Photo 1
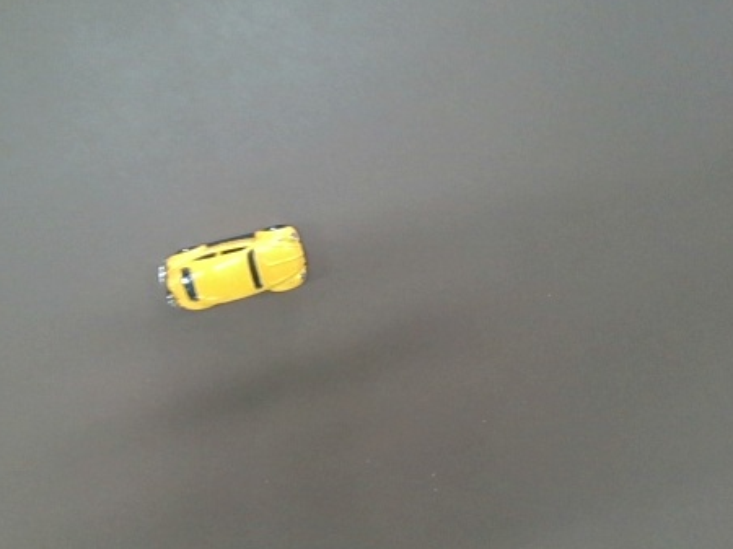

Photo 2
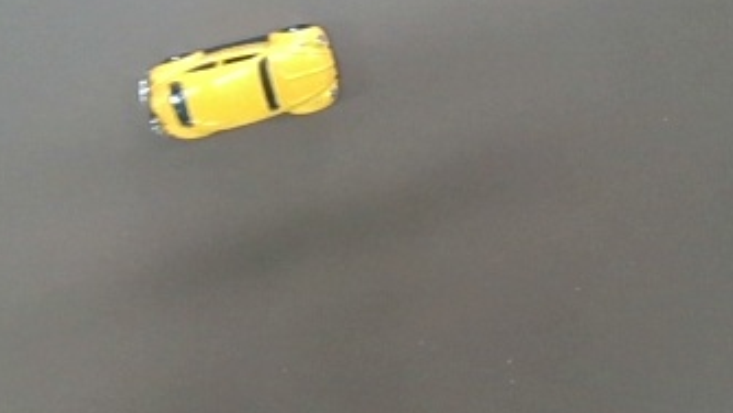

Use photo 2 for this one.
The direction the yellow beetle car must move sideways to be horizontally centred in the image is right.
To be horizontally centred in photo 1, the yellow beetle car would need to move right.
